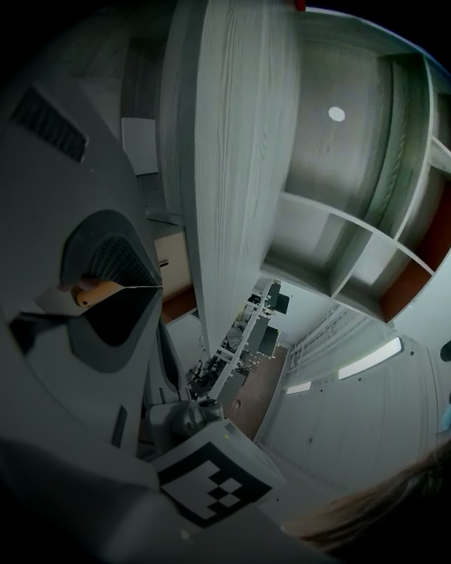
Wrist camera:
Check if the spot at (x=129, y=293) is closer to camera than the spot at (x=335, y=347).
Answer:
yep
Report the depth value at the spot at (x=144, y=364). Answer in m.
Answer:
0.066m
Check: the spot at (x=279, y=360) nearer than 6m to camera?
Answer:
yep
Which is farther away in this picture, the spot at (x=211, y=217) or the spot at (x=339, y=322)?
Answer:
the spot at (x=339, y=322)
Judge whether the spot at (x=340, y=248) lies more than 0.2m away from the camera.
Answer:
yep
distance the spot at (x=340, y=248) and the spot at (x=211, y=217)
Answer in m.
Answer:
0.513m
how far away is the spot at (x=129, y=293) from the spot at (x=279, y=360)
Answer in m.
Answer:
5.595m
